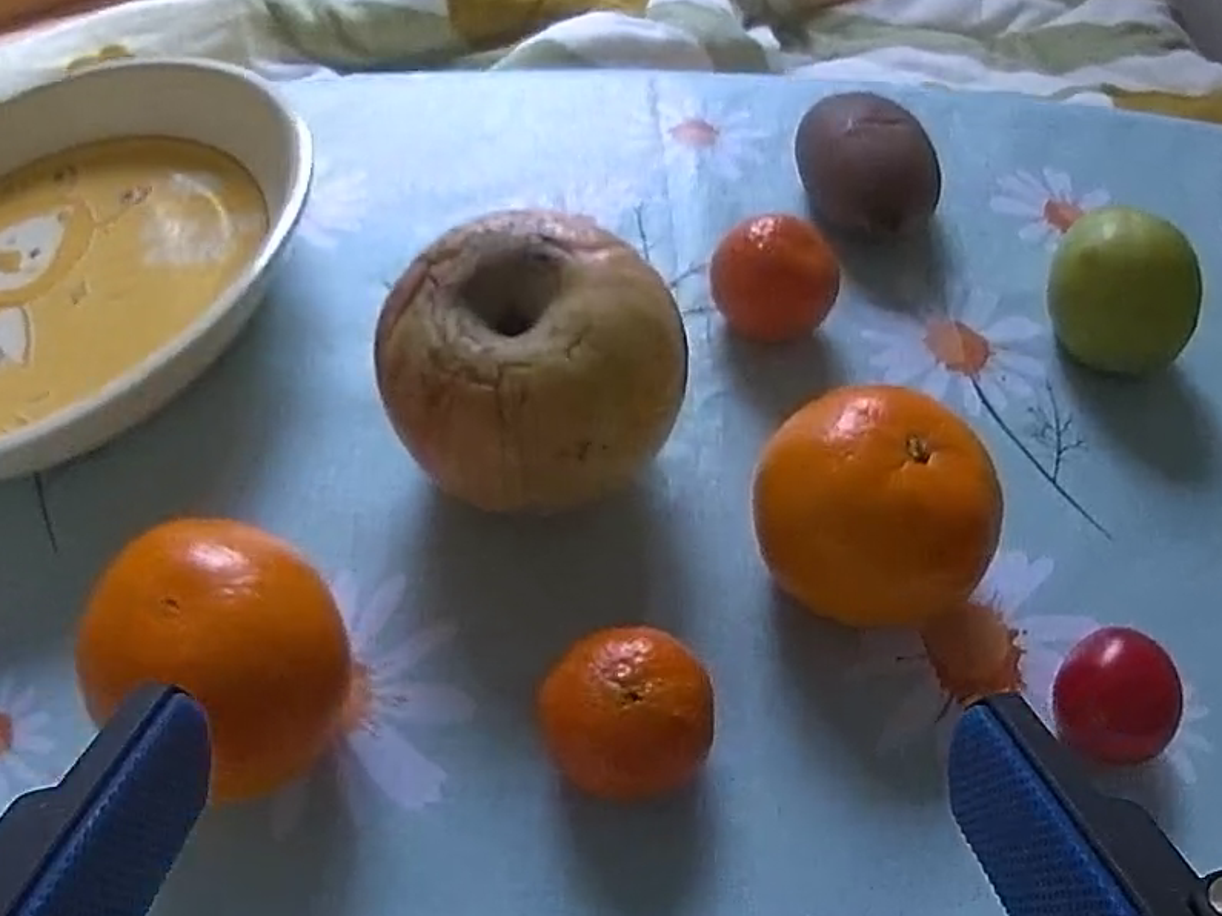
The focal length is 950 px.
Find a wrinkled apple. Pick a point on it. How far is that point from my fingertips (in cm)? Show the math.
Where the fingertips would meet: pixel (582, 678), depth ≈ 13.1 cm
Wrinkled apple: pixel (531, 361), depth ≈ 19.8 cm
Ahead = object depth − fingertip depth = 19.8 − 13.1 = 6.7 cm
Right of the fingertips ≈ -1.1 cm
Down from the fingertips ≈ -4.9 cm
Distance = √(ahead² + right² + down²) = √(6.7² + (-1.1)² + (-4.9)²) = 8.4 cm
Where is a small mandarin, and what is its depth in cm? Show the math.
Pixel: (626, 710)
Edge pixels: (536, 722), (713, 707)
Size in the image = √((713 − 536)² + (722 − 707)²) = 178 px
Real size ≈ 3.6 cm
Distance = focal length × real size / size in the image = 950 × 3.6 / 178 = 19.2 cm
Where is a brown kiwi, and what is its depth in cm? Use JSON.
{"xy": [869, 162], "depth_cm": 28.8}
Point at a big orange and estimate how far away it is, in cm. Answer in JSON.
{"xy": [215, 653], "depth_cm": 16.3}
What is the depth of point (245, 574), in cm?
17.6
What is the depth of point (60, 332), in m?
0.272
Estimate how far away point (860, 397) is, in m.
0.208
